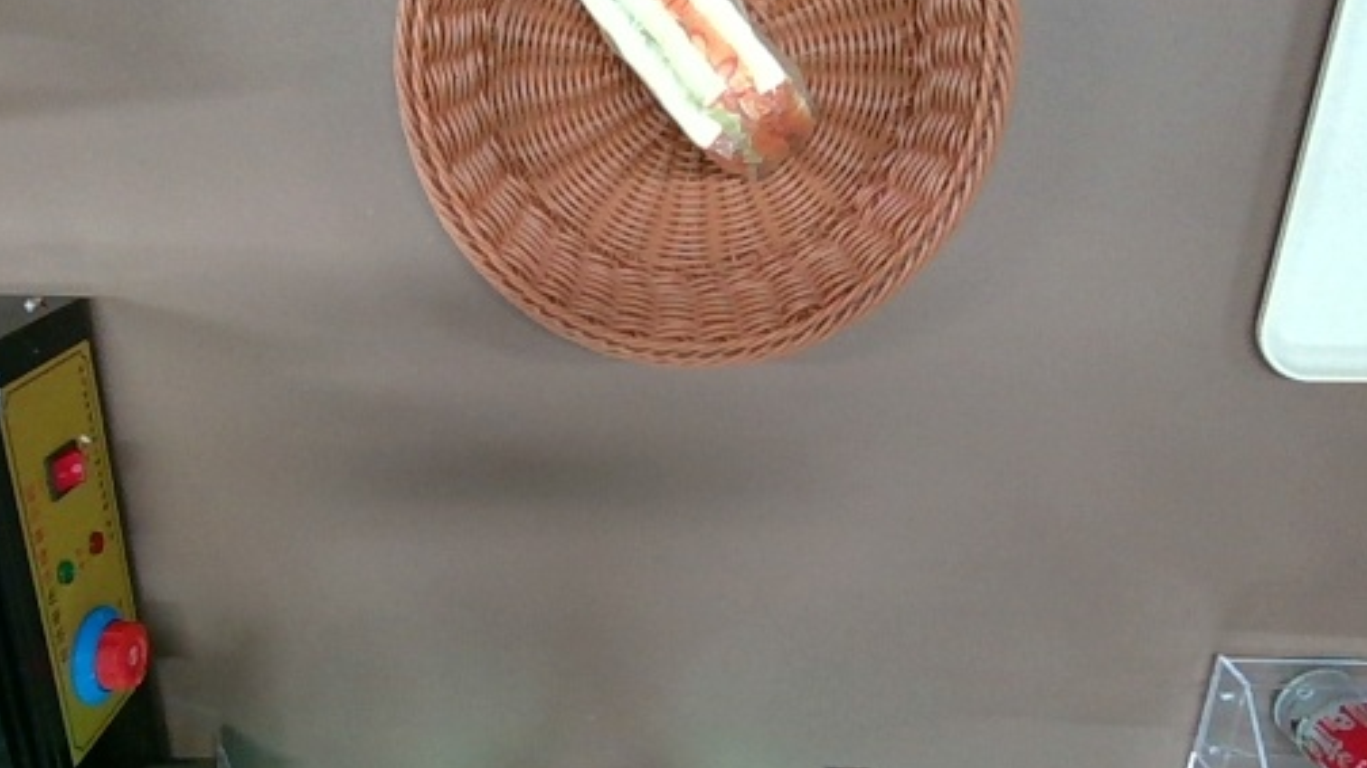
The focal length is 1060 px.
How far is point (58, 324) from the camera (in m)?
0.582
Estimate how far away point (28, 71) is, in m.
0.567
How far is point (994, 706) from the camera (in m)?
0.690
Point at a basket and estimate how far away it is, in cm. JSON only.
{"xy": [538, 245], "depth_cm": 55.9}
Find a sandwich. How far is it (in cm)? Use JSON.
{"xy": [690, 31], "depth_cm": 44.7}
